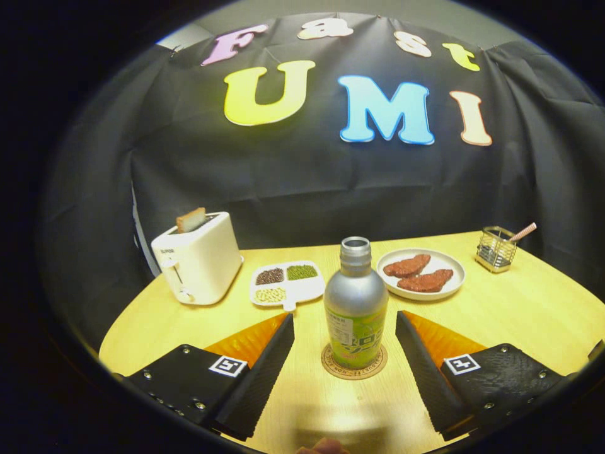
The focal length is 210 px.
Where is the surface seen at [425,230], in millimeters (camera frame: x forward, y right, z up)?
(640, 434, -11)

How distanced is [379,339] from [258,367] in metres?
0.158

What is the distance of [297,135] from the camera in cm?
57.1

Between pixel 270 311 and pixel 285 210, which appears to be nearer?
pixel 270 311

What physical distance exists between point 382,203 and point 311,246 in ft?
0.897

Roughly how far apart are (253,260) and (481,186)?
34.59 inches

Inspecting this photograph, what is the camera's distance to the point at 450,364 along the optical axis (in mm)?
50

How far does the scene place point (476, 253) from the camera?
41.0 centimetres

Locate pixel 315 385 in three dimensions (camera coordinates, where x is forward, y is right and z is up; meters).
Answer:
(0.177, 0.001, -0.217)

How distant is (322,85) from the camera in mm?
519

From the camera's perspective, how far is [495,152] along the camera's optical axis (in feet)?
1.680

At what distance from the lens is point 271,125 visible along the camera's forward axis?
562 millimetres

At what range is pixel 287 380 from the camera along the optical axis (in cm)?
18.9

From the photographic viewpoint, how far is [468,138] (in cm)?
51.7

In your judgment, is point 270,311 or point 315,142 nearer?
point 270,311

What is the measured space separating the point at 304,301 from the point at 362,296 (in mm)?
229

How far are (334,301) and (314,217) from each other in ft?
1.624

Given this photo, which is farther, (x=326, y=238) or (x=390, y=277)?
(x=326, y=238)

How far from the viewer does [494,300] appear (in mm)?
233

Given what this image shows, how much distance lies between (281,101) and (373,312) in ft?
2.213

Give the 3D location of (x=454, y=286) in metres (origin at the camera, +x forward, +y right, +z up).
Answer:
(0.298, 0.283, -0.131)
